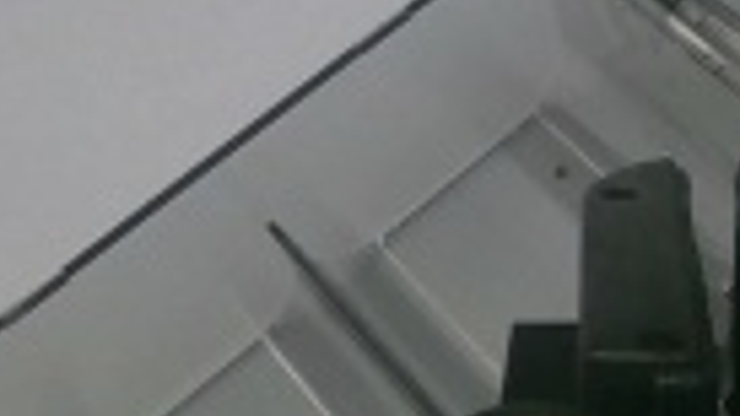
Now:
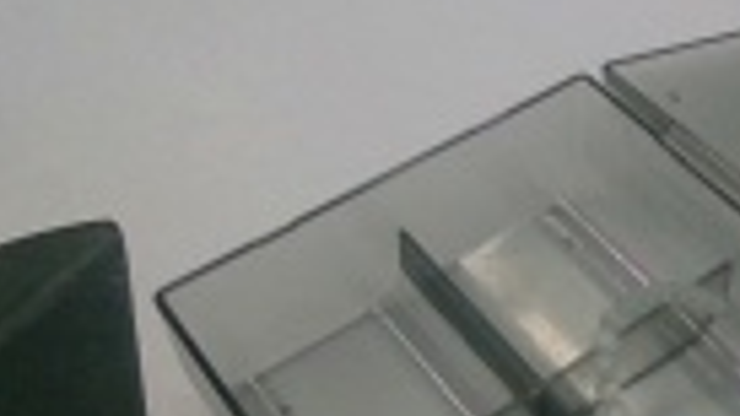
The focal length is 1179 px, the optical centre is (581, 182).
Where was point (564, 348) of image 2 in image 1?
hidden
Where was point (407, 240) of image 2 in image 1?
[281, 236]
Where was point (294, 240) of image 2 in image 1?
[69, 296]
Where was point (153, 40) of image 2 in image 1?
out of view
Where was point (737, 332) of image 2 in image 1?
out of view
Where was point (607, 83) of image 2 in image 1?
out of view
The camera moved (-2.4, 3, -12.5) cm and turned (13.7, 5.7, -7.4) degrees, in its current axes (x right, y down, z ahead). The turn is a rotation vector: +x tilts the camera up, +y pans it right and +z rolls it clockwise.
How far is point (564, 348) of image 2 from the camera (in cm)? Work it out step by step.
In image 1: hidden, so can't triangulate
Depth by eye ≈ 30.4 cm
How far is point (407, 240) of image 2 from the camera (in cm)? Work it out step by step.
In image 1: (281, 236)
Lens distortion: small
Without the rotation = (281, 236) rotated by (-13.7, -5.7, 7.4) degrees = (114, 482)
Shift in x = 114 - 407 = -293 px
Pixels from centre = 114 - 581 = -467 px
Depth = (focal length × move right - pixels from centre × move ahead) / shift = (1179 × (-2.4) - (-467) × (-12.5)) / (-293) = (-2829.6 - 5837.5) / (-293) = -8667.1 / (-293) = 29.6 cm
